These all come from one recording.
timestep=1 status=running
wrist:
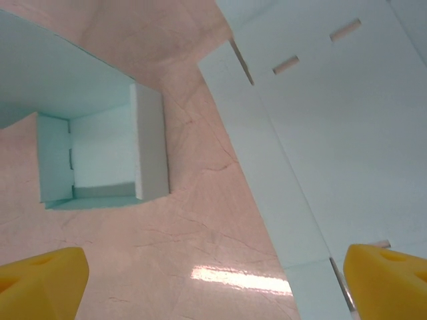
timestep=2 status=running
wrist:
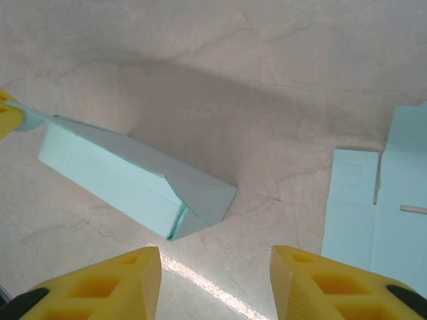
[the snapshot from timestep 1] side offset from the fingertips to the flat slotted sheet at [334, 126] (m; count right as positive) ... 0.087
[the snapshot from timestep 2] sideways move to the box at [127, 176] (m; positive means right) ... -0.061
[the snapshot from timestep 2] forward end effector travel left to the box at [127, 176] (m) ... 0.096
